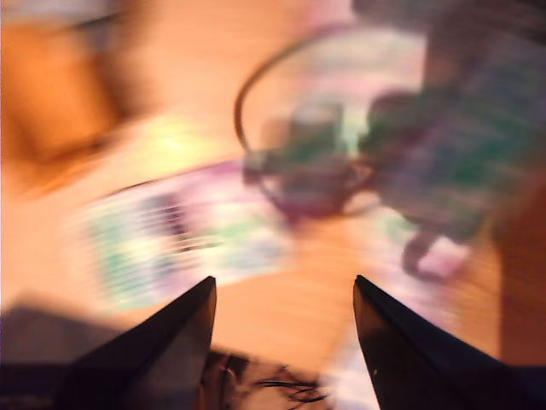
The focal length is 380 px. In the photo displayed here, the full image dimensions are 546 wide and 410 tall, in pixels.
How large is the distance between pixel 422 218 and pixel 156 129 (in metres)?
0.167

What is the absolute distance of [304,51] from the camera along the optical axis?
0.208 meters

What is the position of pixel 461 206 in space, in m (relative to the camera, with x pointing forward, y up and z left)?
(0.234, 0.000, -0.110)

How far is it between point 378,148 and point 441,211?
5.6 centimetres

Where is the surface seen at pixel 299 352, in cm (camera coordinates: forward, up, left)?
(26.8, -10.1, -1.4)

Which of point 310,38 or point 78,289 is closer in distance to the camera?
point 310,38

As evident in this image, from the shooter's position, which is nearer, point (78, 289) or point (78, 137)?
point (78, 137)

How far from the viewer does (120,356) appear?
0.081 metres

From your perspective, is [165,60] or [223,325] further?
[223,325]

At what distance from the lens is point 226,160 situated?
22.6cm

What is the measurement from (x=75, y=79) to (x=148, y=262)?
4.49 inches

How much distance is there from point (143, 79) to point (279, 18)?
0.264 feet

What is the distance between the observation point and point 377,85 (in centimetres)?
21.2

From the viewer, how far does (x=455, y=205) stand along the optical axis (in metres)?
0.234

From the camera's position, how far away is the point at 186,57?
210 mm

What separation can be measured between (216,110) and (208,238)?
7.8cm

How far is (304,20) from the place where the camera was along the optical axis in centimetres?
20.4

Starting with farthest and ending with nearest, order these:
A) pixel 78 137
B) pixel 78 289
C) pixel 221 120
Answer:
1. pixel 78 289
2. pixel 221 120
3. pixel 78 137

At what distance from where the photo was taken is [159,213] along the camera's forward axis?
237mm

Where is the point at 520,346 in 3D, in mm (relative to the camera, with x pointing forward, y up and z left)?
(264, -95, -165)

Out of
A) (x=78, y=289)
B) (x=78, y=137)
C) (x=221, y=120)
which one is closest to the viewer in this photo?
(x=78, y=137)

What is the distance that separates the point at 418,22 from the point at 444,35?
0.015 m

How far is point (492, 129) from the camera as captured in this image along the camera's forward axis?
0.718 ft
